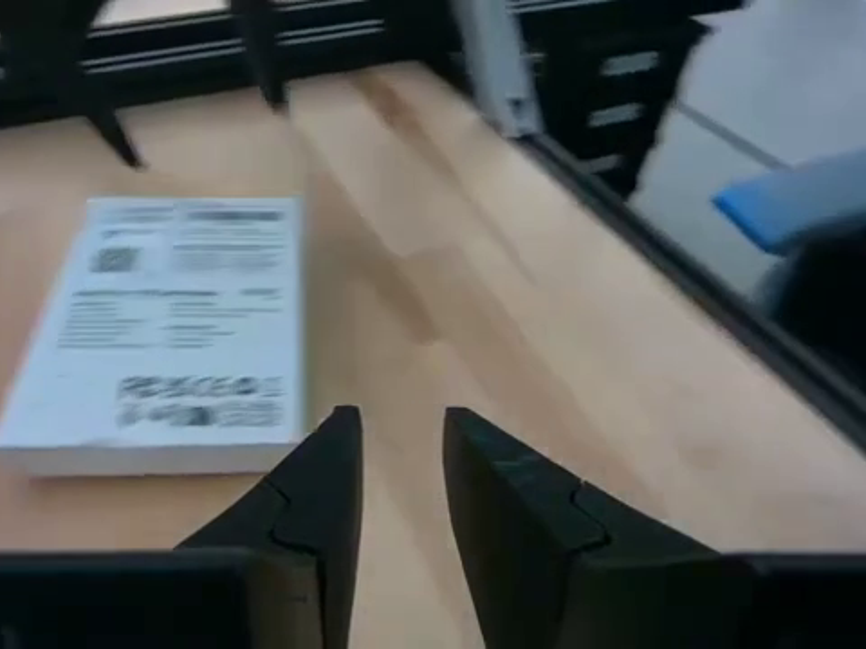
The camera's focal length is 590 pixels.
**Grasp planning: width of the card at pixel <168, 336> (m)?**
Something like 0.087 meters.

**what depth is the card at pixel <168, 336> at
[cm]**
18.6 centimeters or so.

